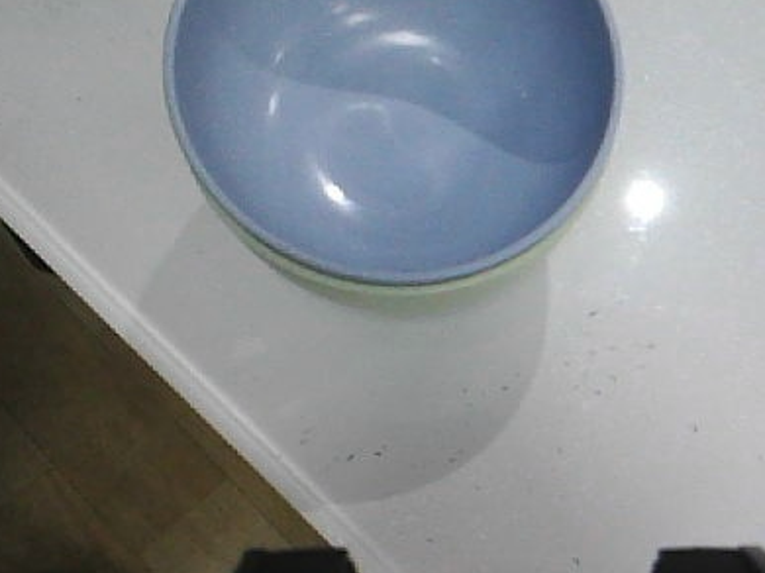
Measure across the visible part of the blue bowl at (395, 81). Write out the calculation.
True size ≈ 13.3 cm
Edges: (167, 100), (616, 100)
Size in the image = 616 - 167 = 449 px
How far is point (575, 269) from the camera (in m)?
0.350
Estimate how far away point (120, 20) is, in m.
0.380
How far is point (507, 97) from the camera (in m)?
0.341
